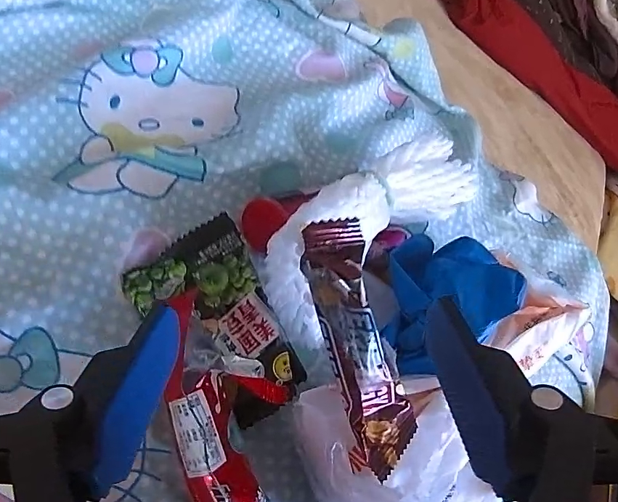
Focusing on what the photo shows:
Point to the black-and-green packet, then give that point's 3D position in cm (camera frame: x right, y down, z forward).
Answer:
[218, 292], at (-3.5, 1.7, 17.3)

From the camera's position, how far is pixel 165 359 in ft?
0.348

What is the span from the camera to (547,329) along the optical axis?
192 mm

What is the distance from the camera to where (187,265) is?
17.3cm

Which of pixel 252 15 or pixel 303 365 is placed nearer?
pixel 303 365

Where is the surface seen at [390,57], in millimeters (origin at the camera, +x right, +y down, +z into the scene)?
(71, -165, 356)

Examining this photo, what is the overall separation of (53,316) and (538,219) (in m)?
0.359

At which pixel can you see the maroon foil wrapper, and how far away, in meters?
(356,357), 0.135 meters

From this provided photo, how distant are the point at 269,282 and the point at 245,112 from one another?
0.119m

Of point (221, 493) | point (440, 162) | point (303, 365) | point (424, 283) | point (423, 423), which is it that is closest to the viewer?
point (221, 493)

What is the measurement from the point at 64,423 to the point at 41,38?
8.11 inches

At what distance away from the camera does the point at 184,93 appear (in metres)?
0.230

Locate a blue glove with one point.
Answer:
(443,292)

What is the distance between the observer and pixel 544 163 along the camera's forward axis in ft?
1.651

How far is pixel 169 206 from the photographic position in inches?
7.18

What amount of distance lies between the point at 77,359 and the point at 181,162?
0.321 feet

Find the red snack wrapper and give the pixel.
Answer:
(218, 459)

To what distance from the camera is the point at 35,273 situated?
145 millimetres

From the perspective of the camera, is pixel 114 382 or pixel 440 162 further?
pixel 440 162

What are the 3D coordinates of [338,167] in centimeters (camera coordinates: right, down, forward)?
(1.7, -4.8, 25.6)

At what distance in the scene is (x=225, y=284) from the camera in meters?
0.174

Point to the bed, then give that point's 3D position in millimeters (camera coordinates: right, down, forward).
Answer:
(515,88), at (328, -246, 615)

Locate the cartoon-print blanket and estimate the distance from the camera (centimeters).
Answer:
(7, 88), 16.7 centimeters
